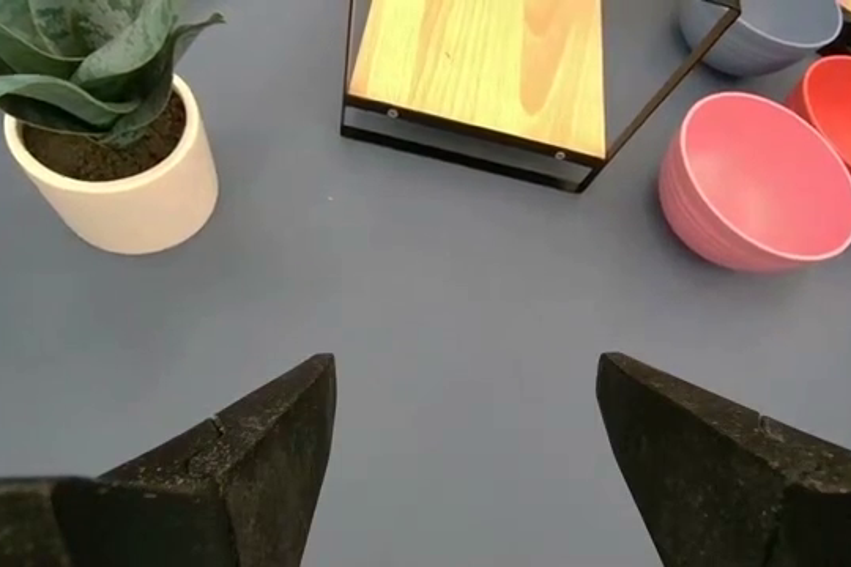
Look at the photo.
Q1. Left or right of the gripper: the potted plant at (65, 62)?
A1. Left.

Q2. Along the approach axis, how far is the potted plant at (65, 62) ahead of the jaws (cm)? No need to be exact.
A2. That'd be 12 centimeters.

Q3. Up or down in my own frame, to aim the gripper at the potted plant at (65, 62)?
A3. Move the gripper up.

